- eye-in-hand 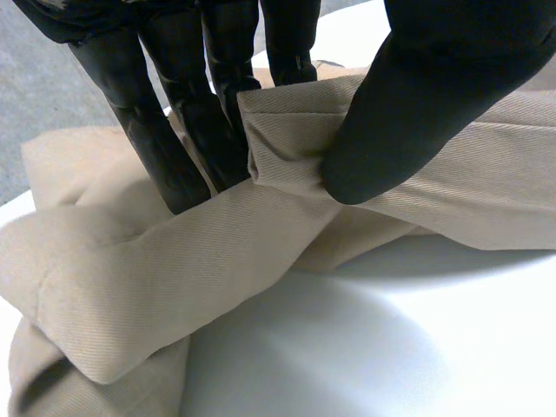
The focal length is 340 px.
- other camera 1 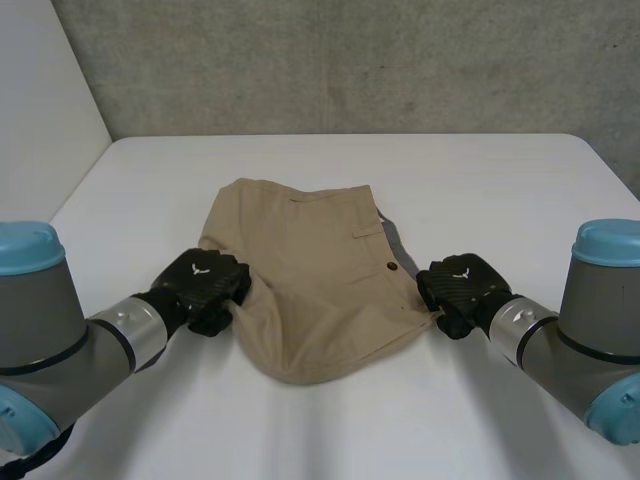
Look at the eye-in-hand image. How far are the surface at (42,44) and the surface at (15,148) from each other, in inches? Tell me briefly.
~6.8 in
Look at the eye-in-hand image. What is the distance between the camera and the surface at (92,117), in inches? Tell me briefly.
24.0 in.
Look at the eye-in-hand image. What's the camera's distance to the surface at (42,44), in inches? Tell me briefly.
Approximately 21.3 in.
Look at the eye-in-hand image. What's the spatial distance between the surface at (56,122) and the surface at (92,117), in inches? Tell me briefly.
2.3 in or so.
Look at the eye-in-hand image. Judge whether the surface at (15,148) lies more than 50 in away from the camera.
no
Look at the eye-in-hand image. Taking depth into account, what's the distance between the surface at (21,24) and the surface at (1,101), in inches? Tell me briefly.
Roughly 4.8 in.
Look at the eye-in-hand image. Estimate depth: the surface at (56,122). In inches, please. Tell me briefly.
About 22.7 in.
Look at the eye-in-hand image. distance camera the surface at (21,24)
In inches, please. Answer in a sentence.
It's 20.5 in away.
